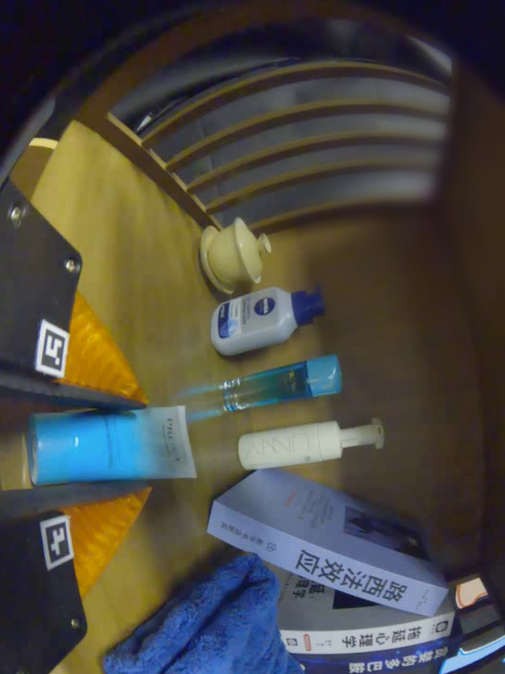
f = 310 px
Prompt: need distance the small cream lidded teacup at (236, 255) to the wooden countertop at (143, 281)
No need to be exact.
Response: 137 mm

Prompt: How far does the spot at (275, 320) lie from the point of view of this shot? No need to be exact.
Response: 316 mm

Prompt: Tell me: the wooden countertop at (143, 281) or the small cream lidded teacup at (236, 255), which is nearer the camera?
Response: The wooden countertop

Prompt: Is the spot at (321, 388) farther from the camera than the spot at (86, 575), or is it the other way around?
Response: The spot at (321, 388)

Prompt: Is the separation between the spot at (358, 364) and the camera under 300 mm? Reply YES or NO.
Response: NO

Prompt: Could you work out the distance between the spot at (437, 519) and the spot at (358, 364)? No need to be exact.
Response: 244 mm

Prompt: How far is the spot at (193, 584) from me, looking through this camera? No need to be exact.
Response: 168 mm

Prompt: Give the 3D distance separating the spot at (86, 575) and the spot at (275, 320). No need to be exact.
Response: 286 mm

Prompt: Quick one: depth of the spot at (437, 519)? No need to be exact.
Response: 277 mm

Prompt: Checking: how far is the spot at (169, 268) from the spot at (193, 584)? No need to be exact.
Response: 282 mm

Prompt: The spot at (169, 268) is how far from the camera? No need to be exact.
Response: 288 mm

